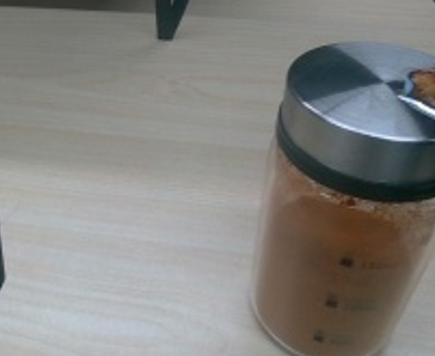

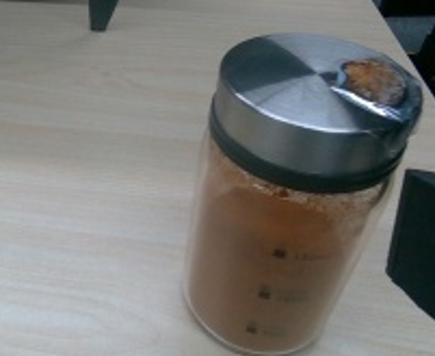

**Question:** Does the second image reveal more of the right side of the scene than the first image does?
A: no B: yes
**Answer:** B

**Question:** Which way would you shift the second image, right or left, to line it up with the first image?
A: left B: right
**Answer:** B

